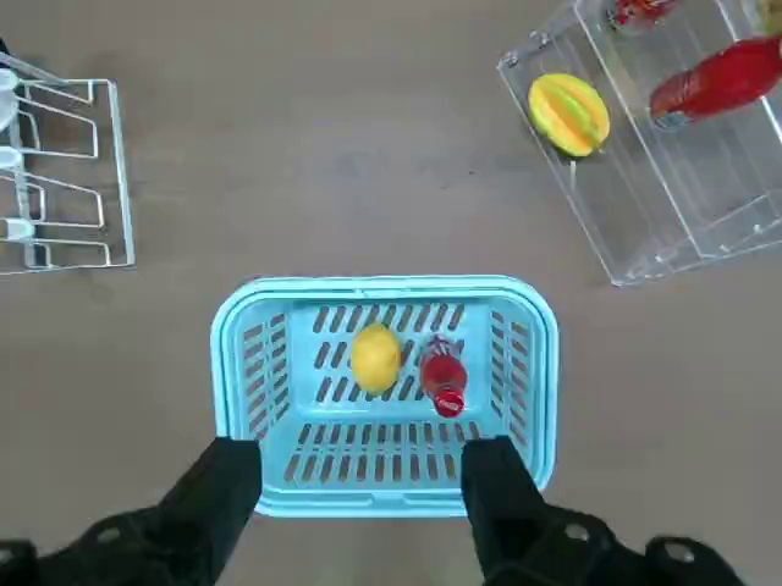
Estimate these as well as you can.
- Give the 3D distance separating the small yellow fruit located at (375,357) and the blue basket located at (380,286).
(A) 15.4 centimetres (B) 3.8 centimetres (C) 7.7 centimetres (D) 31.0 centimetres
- A
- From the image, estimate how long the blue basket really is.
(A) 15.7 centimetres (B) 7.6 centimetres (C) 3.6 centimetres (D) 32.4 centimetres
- D
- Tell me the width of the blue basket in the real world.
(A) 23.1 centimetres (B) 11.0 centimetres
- A
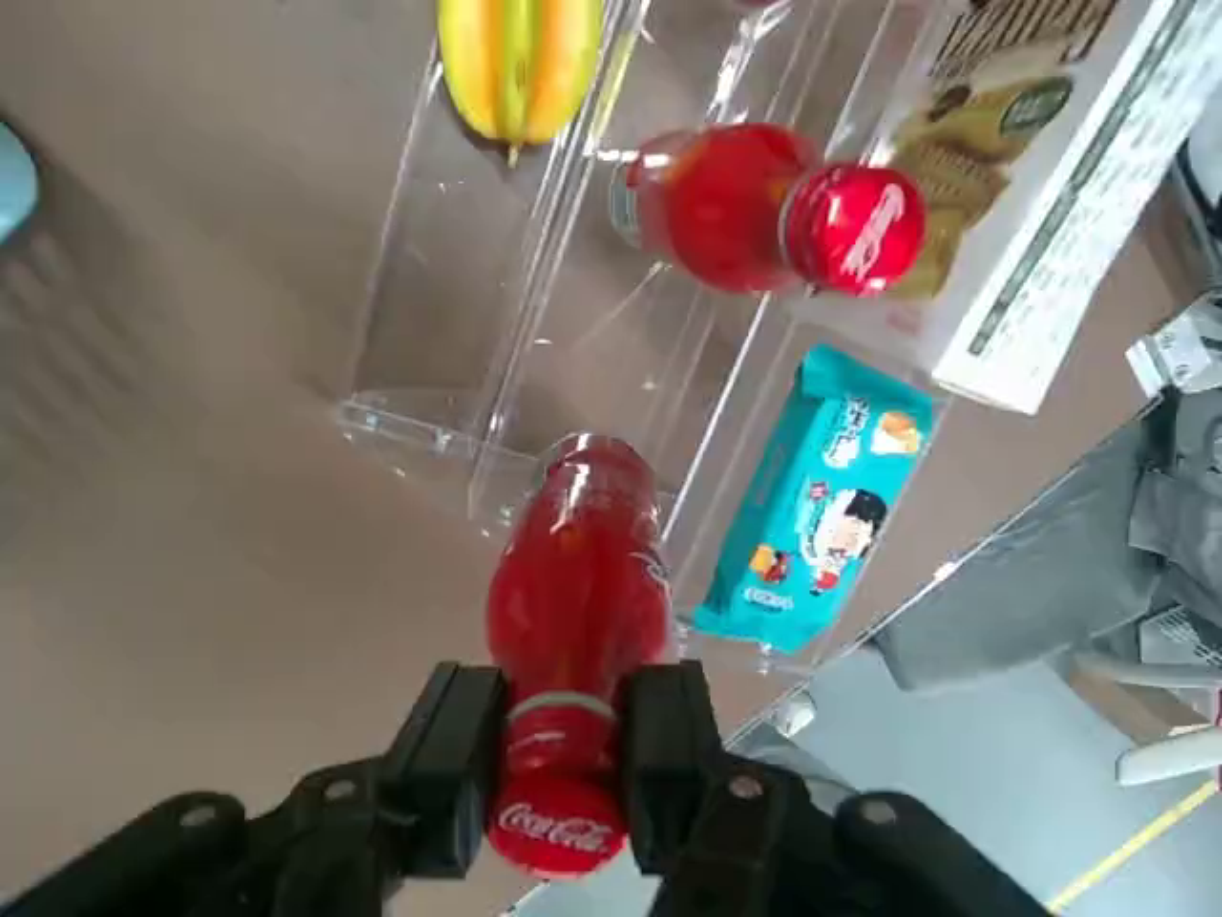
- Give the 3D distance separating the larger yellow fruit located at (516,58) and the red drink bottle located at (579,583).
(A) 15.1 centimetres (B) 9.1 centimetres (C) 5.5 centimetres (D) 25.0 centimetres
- D
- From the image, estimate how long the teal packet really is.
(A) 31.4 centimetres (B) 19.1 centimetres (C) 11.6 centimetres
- C
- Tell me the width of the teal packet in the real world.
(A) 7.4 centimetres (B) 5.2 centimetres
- B
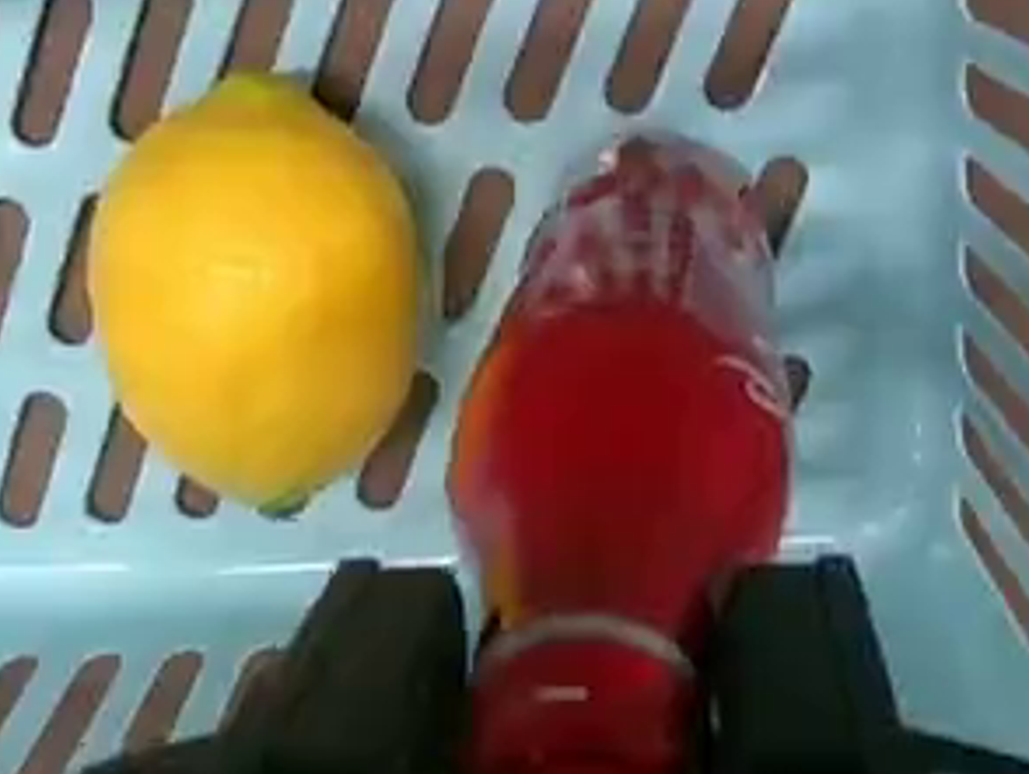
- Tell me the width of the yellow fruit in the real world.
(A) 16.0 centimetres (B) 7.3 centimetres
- B
